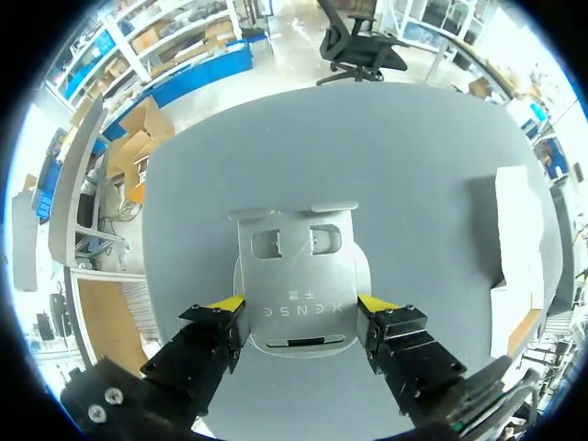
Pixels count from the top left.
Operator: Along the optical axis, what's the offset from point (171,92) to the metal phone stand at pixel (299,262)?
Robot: around -115.5 centimetres
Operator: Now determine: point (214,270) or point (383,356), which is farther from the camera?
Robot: point (214,270)
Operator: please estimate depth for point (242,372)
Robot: around 19.2 centimetres
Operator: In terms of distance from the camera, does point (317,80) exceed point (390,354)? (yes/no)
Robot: yes
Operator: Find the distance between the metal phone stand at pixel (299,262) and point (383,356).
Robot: around 6.3 centimetres
